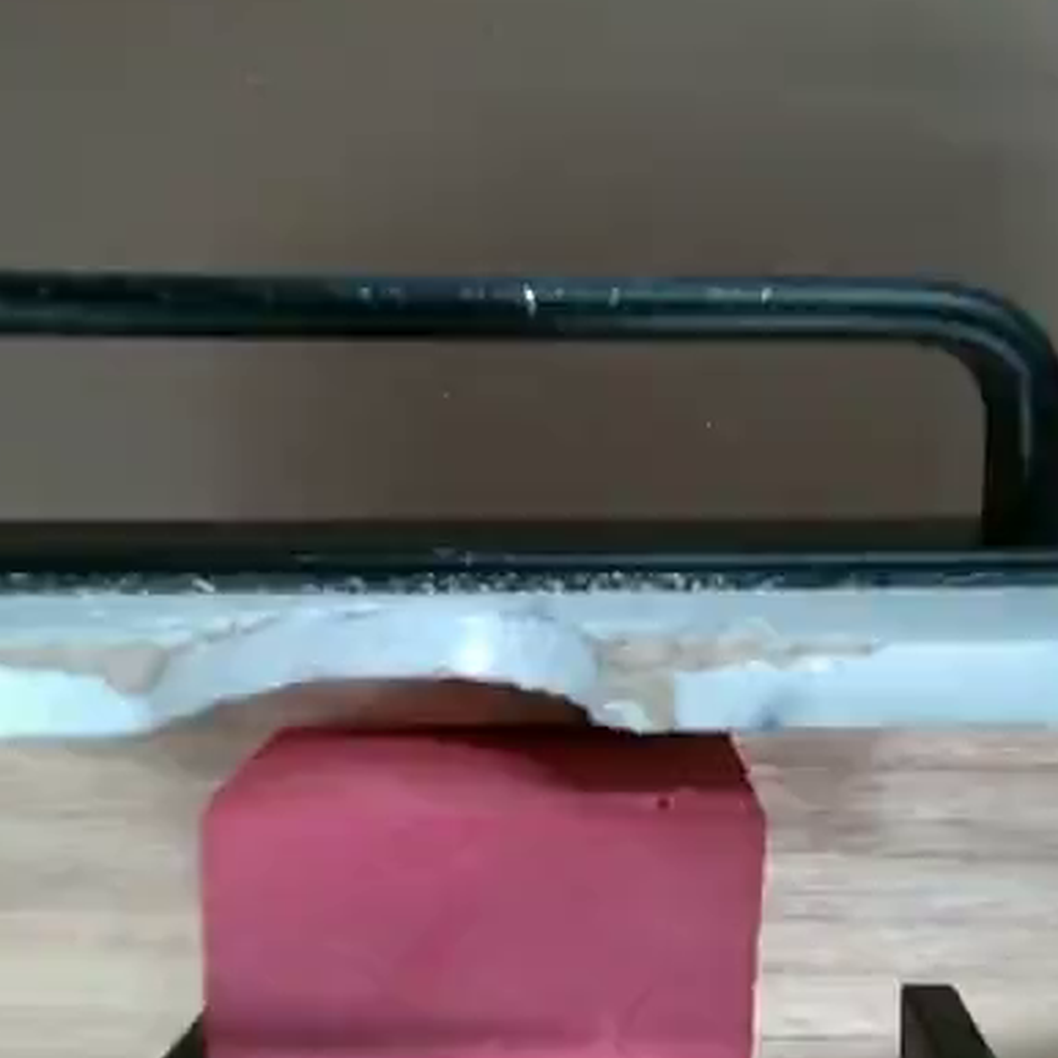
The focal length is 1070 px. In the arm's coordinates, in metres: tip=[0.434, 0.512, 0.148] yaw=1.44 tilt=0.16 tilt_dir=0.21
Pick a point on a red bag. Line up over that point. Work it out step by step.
Red bag: at (481, 985)
Spot straight below the gripper: (597, 993)
Error right in the picture: about -0.011 m
Error up in the picture: about 0.028 m
Picture right, in the arm's axes = (cos(yaw), sin(yaw)) = (cos(1.44), sin(1.44)) = (0.130, 0.991)
Picture up, in the arm's axes = (-sin(yaw), cos(yaw)) = (-0.991, 0.130)
Move = error right * picture right + error up * picture up = -0.011 * (0.130, 0.991) + 0.028 * (-0.991, 0.130) = (-0.029, -0.007) m
Goal = tip + move = (0.434, 0.512) + (-0.029, -0.007) = (0.405, 0.505) m
Distance to move = sqrt((-0.029)^2 + (-0.007)^2) = 0.030 m
Lined up before the move (within 0.02 m)? 0.030 >= 0.02, so no
